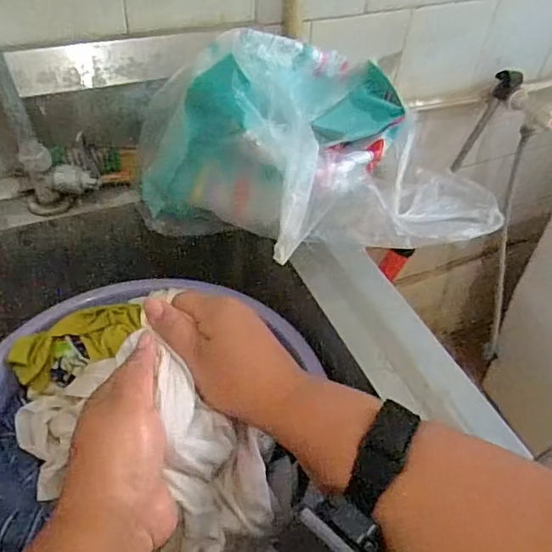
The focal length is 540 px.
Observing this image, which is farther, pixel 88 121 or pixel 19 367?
pixel 88 121

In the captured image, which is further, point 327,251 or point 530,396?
point 530,396

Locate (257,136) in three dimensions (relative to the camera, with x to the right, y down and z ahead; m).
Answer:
(-0.015, -0.113, 0.433)

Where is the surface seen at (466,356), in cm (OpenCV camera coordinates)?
(48.7, 20.5, 136.9)

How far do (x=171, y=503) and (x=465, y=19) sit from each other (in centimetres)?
74.6

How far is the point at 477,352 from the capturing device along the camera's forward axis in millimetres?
1344

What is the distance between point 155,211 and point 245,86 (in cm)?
20.3

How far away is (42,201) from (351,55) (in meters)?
0.43

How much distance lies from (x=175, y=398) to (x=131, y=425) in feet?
0.12

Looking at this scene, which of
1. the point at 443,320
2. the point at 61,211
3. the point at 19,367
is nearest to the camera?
the point at 19,367

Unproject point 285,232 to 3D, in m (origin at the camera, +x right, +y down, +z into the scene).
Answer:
(0.009, -0.039, 0.472)

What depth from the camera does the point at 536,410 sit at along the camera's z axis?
108.9 centimetres

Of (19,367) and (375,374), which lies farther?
(19,367)

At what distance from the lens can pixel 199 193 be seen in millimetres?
533

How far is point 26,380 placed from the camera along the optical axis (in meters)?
0.50

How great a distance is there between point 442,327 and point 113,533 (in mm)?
1185

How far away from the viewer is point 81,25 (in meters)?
0.56

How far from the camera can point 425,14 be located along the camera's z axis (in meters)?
0.72

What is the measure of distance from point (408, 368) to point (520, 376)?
789mm

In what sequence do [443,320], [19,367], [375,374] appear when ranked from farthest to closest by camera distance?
[443,320], [19,367], [375,374]

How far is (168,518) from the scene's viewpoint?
12.22 inches

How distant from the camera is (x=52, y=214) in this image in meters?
0.56

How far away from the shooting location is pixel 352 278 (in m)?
0.51
